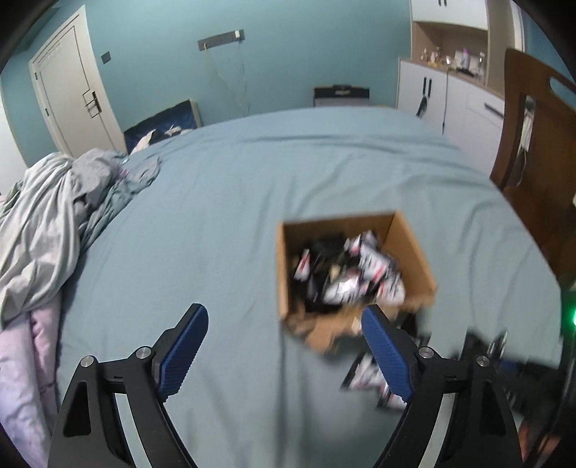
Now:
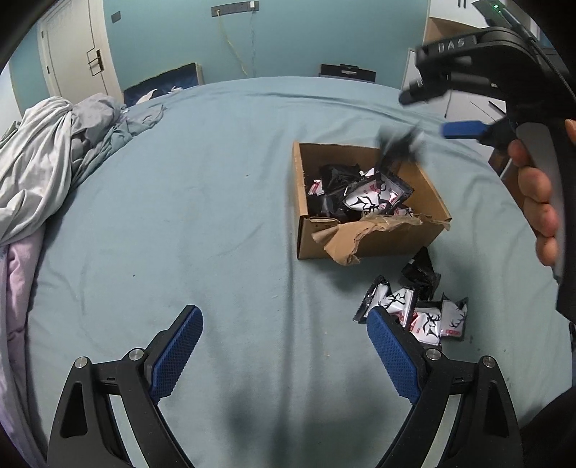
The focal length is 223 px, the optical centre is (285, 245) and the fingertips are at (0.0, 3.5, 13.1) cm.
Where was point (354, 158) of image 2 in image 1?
[339, 226]
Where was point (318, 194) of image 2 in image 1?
[303, 280]
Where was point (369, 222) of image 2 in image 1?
[342, 322]
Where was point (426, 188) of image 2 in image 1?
[412, 255]
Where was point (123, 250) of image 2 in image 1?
[136, 323]
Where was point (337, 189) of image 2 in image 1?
[321, 270]
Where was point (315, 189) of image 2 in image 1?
[302, 268]
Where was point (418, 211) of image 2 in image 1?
[406, 277]
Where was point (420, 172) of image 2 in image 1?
[407, 236]
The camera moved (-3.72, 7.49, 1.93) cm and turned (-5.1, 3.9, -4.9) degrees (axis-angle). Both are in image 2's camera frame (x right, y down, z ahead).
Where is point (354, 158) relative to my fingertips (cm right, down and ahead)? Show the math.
Match in image 1: (339, 226)
Lens distortion: too large to triangulate
Depth by eye: about 27.7 cm
Right of the camera: about 9.4 cm
Down from the camera: about -11.8 cm
Offset = (right, down, depth) - fingertips = (9.4, -11.8, 27.7) - (0.0, 3.5, 13.1) = (9.4, -15.3, 14.6) cm
Between the fingers? no
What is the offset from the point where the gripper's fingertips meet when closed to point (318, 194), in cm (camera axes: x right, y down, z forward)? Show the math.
Match in image 1: (303, 280)
Lens distortion: small
Corrected for the turn = (303, 280) rotated by (5.1, -3.9, 4.9) degrees = (286, 261)
Shift in y = 261 - 194 = 67 px
Pixels from centre = 261 - 245 = 16 px
Depth = (focal length * move down - pixels from centre * move ahead) / shift = (223 * 7.49 - 16 * 1.93) / 67 = (1670.27 - 30.88) / 67 = 1639.39 / 67 = 24.5 cm
Right of the camera = (x - centre x) * depth / focal length = (318 - 285) * 24.5 / 223 = 3.6 cm
Down from the camera = (y - centre y) * depth / focal length = (194 - 245) * 24.5 / 223 = -5.6 cm
Offset = (right, down, depth) - fingertips = (3.6, -5.6, 24.5) - (0.0, 3.5, 13.1) = (3.6, -9.1, 11.4) cm
Between the fingers? no
